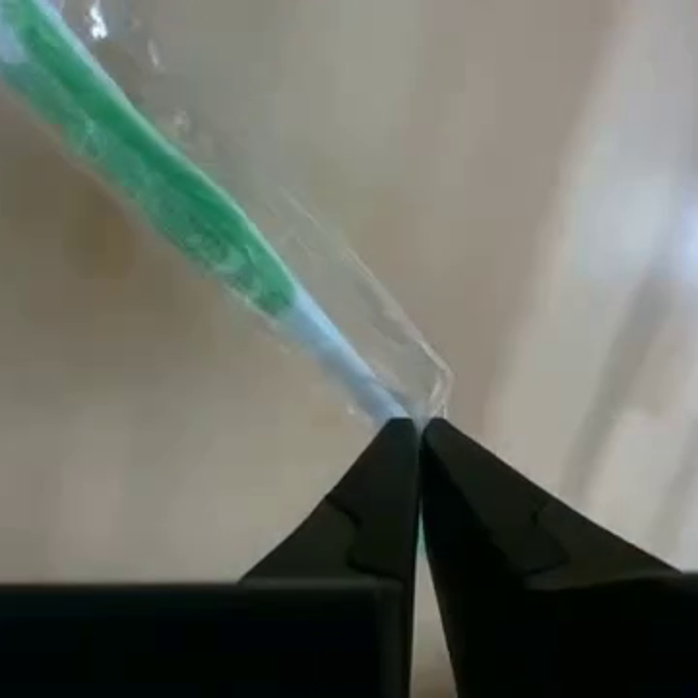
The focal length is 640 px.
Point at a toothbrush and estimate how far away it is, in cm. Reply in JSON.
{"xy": [16, 35], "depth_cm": 9.4}
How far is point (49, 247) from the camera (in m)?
0.107
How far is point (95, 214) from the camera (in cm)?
10.8
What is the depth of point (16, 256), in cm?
10.5
